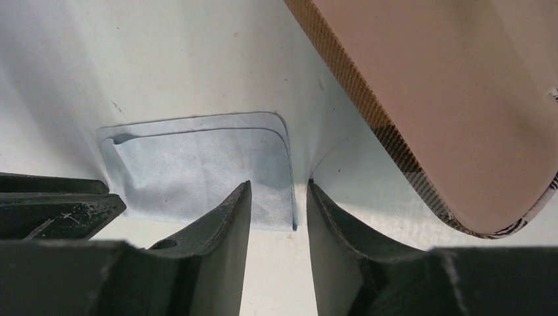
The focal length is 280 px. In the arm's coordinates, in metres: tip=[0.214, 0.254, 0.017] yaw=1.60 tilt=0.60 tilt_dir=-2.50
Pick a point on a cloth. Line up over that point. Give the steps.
Cloth: pixel (197, 168)
Spot straight below the gripper: (283, 183)
Gap right in the image ≈ -0.056 m
Gap up in the image ≈ 0.001 m
Image right, in the arm's axes = (cos(yaw), sin(yaw)) = (cos(1.60), sin(1.60)) = (-0.029, 1.000)
Image up, in the arm's axes = (-sin(yaw), cos(yaw)) = (-1.000, -0.029)
Move = gap right × image right + gap up × image up = -0.056 × (-0.029, 1.000) + 0.001 × (-1.000, -0.029) = (0.001, -0.056) m
New position = tip + move = (0.214, 0.254) + (0.001, -0.056) = (0.215, 0.198) m
Distance to move = √(0.001² + (-0.056)²) = 0.056 m
Lined up already (within 0.02 m)? 0.056 ≥ 0.02, so no
